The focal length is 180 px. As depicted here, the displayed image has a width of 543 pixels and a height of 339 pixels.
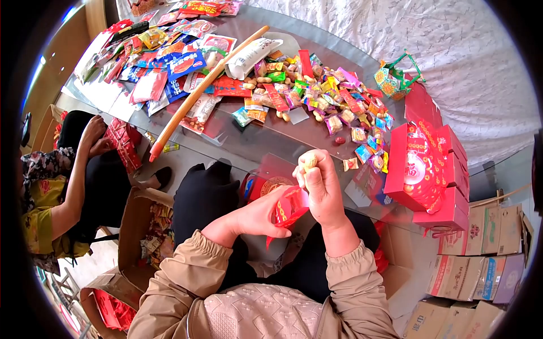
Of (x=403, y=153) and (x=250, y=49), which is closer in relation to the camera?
(x=250, y=49)

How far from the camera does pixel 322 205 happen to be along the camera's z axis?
258mm

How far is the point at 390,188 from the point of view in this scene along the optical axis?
479mm

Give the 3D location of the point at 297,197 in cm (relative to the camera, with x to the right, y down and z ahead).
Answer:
(3.2, 5.1, 35.2)

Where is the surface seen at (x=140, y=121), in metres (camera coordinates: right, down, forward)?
(-0.863, -0.311, 0.777)

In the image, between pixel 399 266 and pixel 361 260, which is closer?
pixel 361 260

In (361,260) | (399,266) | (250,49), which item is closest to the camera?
(361,260)

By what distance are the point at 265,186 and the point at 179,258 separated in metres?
0.397

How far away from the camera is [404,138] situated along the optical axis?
0.487 meters

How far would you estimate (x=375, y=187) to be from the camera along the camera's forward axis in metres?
1.092

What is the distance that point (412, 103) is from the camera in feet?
2.126

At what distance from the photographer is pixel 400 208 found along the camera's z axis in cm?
65.5

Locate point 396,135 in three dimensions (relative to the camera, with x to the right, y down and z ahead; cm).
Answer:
(42.7, -13.8, 53.3)

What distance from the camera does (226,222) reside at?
314mm

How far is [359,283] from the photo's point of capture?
0.268 metres

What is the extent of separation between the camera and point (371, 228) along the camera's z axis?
0.458m

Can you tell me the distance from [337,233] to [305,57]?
1.687ft

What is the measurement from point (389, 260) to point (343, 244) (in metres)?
0.806

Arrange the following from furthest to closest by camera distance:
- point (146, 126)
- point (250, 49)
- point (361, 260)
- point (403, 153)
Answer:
point (146, 126) → point (403, 153) → point (250, 49) → point (361, 260)

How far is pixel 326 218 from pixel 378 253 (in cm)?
81.9

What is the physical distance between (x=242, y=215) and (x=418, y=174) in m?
0.567

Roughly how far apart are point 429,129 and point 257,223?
0.671m

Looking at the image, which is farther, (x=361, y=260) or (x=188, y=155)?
(x=188, y=155)
